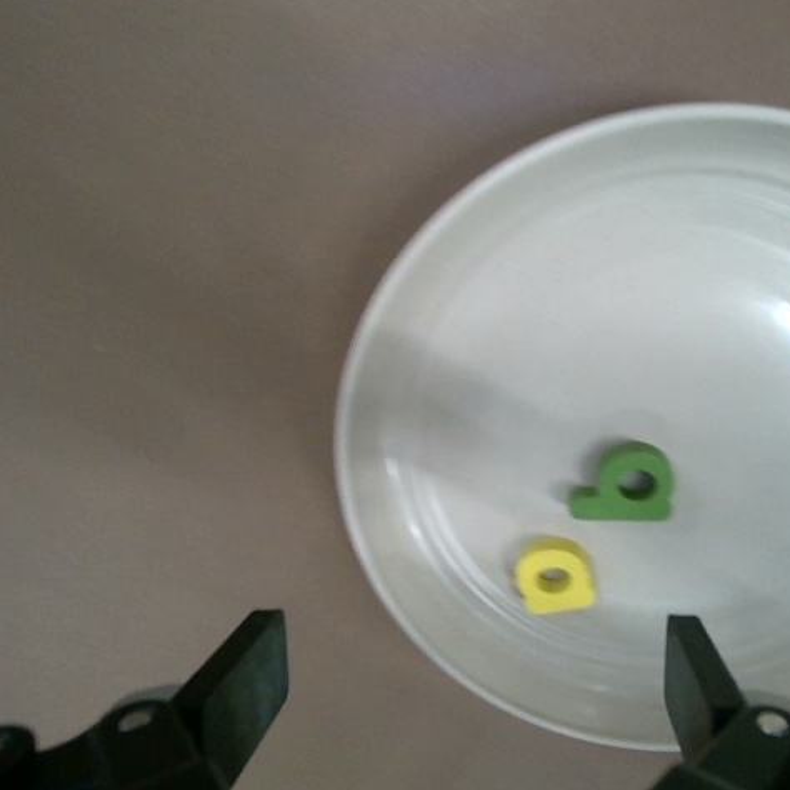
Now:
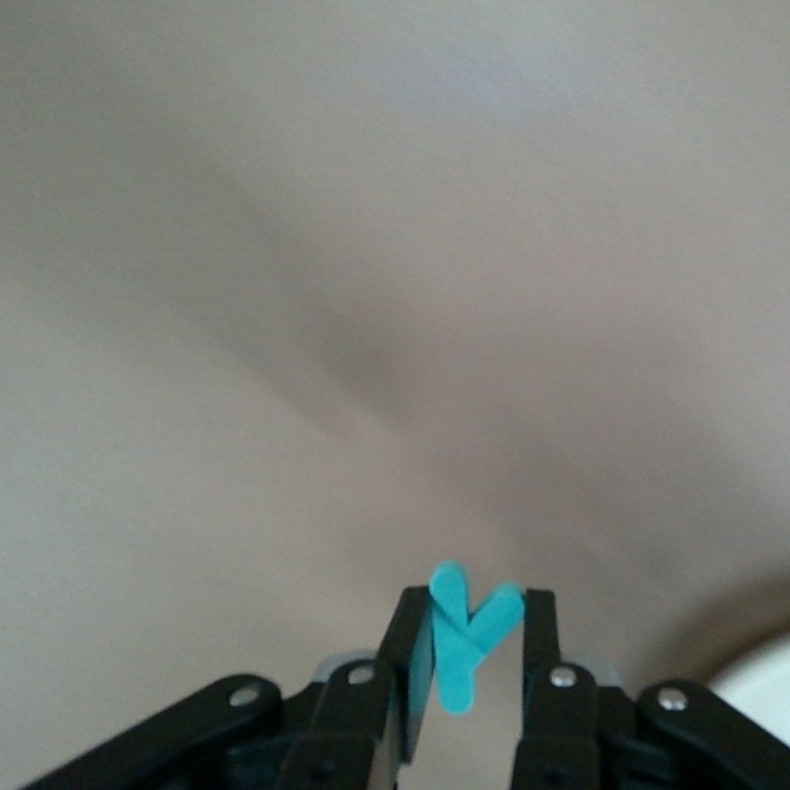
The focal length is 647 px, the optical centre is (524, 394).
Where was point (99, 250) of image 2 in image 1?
out of view
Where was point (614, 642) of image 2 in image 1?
[274, 325]
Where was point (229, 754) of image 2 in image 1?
on the gripper
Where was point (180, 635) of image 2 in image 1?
out of view
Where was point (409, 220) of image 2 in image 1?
out of view
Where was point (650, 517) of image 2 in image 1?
[245, 120]
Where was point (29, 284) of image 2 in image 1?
out of view
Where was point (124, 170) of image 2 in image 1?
out of view
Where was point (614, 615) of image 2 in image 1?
[258, 285]
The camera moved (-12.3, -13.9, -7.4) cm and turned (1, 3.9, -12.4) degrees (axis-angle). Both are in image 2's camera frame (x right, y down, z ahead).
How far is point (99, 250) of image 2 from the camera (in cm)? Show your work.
In image 1: out of view, so can't triangulate
Depth ≈ 23.4 cm
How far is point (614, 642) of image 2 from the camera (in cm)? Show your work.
In image 1: (274, 325)
Lens distortion: small
Without the rotation = (274, 325) rotated by (-1, -3.9, 12.4) degrees = (243, 276)
Shift in x = 243 - 614 = -371 px
Pixels from centre = 243 - 524 = -281 px
Depth = (focal length · move right - pixels from centre · move ahead) / shift = (647 · (-12.3) - (-281) · (-7.4)) / (-371) = (-7958.1 - 2079.4) / (-371) = -10037.5 / (-371) = 27.1 cm
